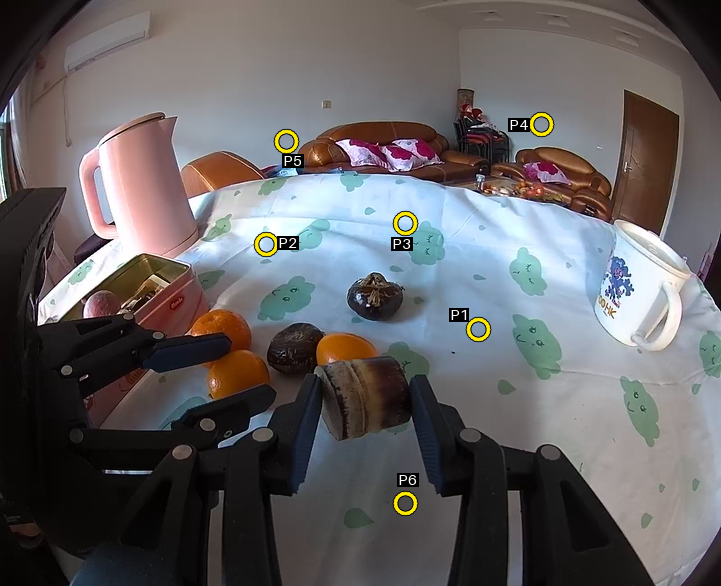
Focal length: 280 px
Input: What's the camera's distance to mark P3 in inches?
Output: 12.8 inches
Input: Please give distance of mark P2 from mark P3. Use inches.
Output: 7.1 inches
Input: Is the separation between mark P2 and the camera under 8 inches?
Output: No
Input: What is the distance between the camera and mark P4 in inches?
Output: 101.7 inches
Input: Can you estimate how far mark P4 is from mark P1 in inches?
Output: 167.2 inches
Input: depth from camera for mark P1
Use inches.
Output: 8.1 inches
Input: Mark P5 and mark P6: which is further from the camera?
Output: Mark P5
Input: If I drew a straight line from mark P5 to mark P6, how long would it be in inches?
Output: 113.0 inches
